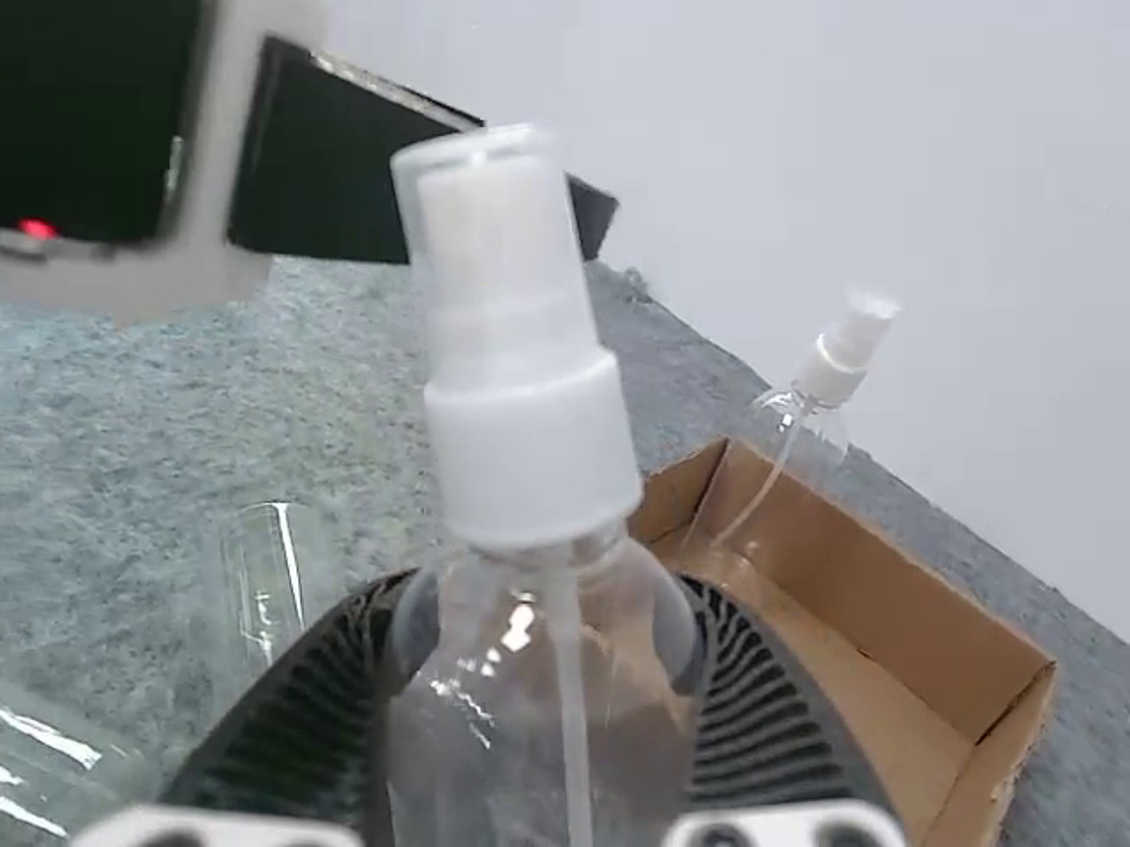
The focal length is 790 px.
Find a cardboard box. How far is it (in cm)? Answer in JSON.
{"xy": [940, 689], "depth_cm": 34.1}
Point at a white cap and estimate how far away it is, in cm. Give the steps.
Location: (834, 369)
Opposite edges: (817, 399), (873, 295)
Apparent size = sqrt((873 - 817)^2 + (399 - 295)^2) = 118 px
Real size: about 4.3 cm
Distance = focal length * real size / apparent size = 790 * 4.3 / 118 = 28.8 cm
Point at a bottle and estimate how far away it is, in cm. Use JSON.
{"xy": [542, 652], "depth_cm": 9.4}
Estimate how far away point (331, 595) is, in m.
0.290
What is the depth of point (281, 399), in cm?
37.9
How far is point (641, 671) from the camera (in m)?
0.096
